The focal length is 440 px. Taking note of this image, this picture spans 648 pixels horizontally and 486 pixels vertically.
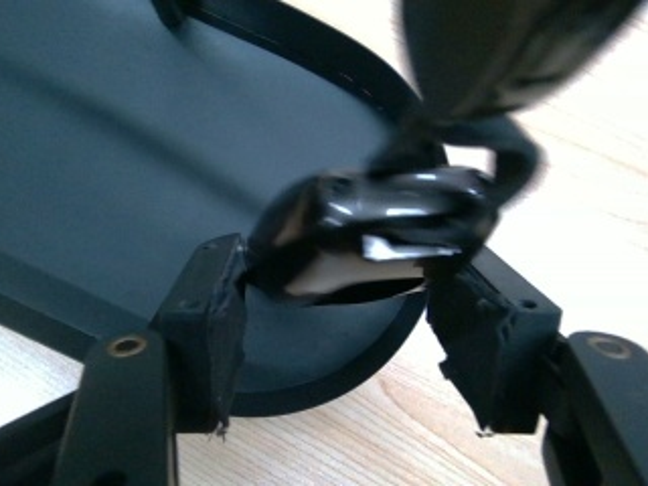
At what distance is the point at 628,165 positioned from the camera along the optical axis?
0.212m

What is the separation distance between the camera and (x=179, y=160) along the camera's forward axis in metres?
0.190

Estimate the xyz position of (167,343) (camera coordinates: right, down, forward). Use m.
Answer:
(-0.025, 0.016, 0.069)

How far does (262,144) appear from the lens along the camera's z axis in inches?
7.64

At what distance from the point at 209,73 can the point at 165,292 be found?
0.099 metres

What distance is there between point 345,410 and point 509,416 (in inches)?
4.81

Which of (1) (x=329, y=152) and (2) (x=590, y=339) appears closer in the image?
(2) (x=590, y=339)

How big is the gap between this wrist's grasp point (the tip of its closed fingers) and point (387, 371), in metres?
0.096

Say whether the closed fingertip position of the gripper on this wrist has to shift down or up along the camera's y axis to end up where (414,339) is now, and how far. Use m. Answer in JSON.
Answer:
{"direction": "down", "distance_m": 0.035}

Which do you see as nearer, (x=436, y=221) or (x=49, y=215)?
(x=436, y=221)

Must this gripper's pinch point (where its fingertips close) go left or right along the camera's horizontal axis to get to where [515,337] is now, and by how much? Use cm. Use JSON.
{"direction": "right", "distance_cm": 2.8}

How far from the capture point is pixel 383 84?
195mm

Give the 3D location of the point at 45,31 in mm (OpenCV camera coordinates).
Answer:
(-125, -95, 189)

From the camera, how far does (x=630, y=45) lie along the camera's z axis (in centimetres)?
21.8

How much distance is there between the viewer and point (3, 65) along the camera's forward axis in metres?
0.186

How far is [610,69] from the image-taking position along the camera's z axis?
0.216 metres

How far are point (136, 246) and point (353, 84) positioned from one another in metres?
0.119

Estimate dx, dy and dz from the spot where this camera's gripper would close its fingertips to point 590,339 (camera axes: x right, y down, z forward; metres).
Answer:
(0.038, 0.008, -0.044)

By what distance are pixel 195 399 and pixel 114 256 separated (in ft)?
0.438

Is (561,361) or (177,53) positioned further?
(177,53)

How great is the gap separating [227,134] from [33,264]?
0.100 metres

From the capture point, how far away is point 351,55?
193 millimetres

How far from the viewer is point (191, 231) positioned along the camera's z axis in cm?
18.7

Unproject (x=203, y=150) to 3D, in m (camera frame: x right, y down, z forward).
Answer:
(-0.053, -0.041, 0.191)

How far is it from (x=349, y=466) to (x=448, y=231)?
0.148 meters
